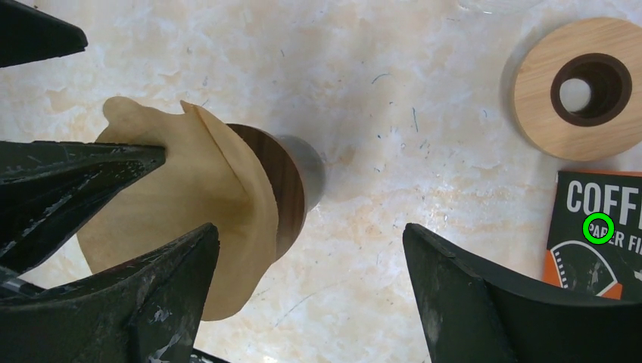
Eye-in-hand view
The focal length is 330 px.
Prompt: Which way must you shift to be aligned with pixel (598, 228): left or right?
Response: right

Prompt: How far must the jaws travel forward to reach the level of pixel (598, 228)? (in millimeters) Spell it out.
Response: fifty-six millimetres

